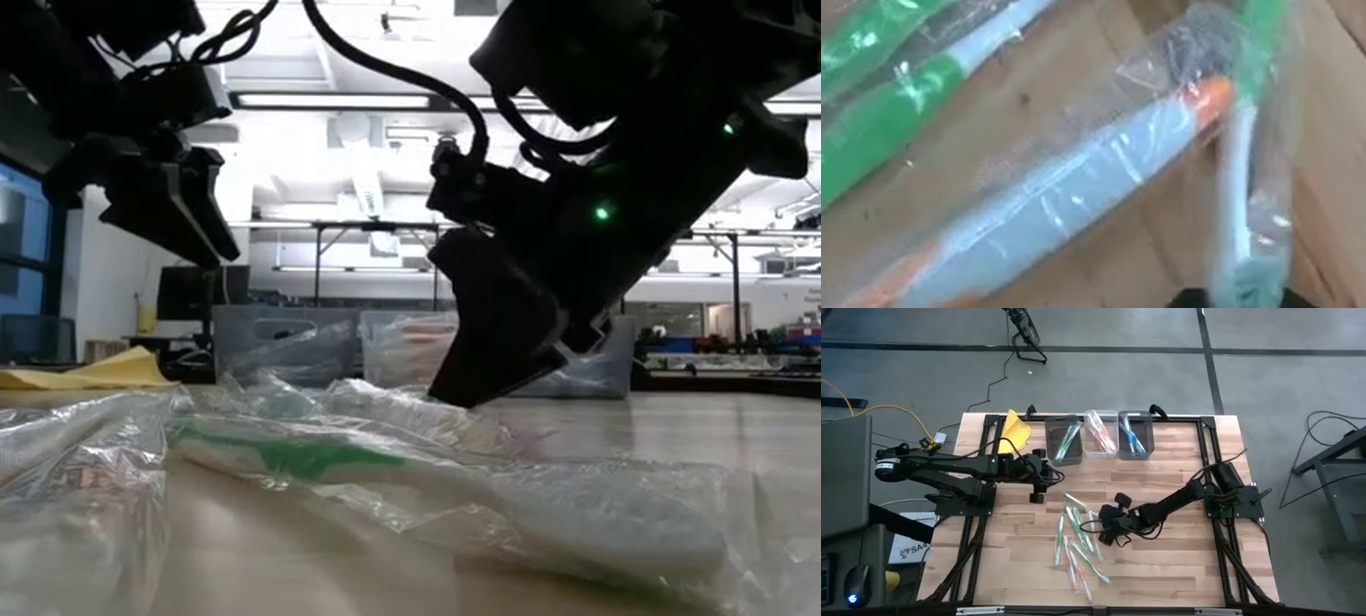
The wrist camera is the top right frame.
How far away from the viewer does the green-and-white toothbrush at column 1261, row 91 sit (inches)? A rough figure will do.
5 in
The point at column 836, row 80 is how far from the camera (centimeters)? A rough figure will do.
14 cm
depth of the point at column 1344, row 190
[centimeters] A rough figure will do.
12 cm
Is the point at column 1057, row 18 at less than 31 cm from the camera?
Yes
